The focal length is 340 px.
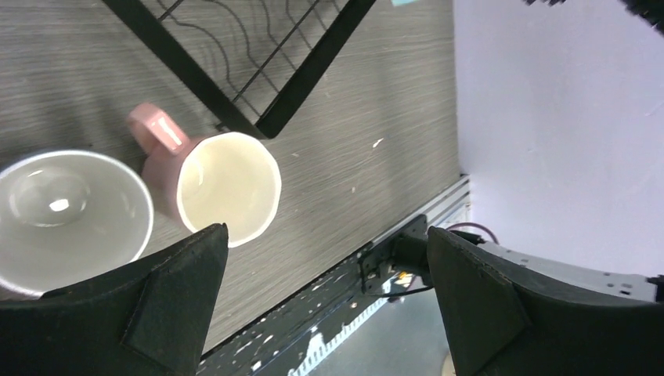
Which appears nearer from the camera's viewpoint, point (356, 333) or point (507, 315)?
point (507, 315)

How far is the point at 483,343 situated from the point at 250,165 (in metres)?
0.223

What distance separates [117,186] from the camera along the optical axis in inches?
8.58

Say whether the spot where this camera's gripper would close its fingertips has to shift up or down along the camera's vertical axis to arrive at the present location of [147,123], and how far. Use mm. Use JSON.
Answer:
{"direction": "up", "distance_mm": 60}

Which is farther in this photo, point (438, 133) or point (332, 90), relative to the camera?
point (438, 133)

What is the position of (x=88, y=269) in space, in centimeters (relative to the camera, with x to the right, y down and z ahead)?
(-14.5, 4.7, 20.0)

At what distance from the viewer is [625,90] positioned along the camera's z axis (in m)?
0.554

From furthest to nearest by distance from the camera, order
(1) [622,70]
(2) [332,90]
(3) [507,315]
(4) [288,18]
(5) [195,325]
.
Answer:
(1) [622,70]
(2) [332,90]
(4) [288,18]
(5) [195,325]
(3) [507,315]

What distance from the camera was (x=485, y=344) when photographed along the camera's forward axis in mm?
92

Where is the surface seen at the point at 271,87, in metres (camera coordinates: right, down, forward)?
(-0.065, -0.110, 0.362)

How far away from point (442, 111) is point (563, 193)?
0.292 meters

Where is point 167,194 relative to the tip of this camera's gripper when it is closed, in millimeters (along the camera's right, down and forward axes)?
(-108, -15, 77)

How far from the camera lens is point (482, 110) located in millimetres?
716

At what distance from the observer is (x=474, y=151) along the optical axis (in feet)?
2.498

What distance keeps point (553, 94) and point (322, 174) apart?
1.573 ft

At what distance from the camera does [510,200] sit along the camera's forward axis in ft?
2.449

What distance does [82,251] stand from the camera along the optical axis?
0.224 m

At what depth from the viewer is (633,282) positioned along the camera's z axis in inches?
14.92

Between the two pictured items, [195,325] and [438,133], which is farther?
[438,133]

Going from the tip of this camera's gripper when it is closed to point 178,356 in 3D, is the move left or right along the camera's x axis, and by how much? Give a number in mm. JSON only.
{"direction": "left", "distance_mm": 43}

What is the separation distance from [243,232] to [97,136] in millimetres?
146

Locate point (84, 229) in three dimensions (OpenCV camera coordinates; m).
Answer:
(-0.186, 0.030, 0.251)

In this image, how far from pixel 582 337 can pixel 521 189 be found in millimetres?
760

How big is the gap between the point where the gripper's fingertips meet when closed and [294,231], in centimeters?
29.7

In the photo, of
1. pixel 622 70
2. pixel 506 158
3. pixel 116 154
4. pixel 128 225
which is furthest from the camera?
pixel 506 158

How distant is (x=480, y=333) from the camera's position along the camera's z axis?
9.4 cm

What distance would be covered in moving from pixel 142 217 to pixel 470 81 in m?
0.690
